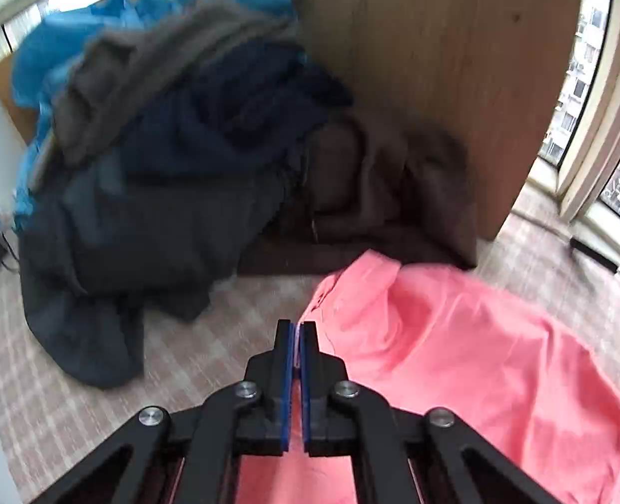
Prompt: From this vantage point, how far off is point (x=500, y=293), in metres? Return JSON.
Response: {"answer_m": 0.227}

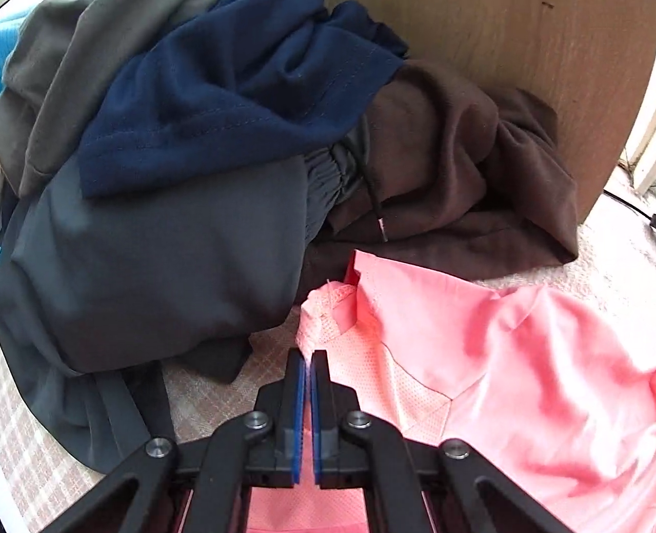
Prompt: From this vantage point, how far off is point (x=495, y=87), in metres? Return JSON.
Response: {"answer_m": 0.171}

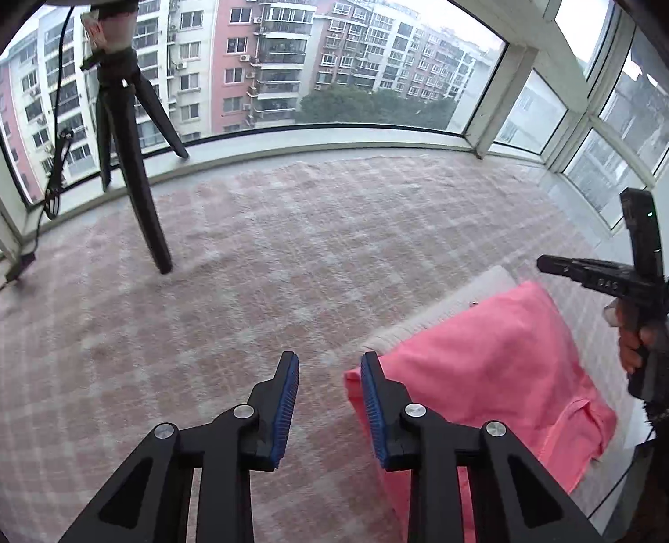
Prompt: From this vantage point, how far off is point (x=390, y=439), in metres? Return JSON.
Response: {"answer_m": 0.065}

